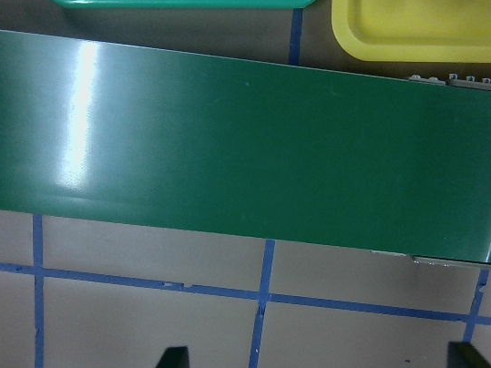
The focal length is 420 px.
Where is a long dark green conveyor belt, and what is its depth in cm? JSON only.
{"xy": [117, 133], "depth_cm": 35.7}
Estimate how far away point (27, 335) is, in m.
0.482
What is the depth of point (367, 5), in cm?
39.4
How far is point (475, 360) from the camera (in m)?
0.129
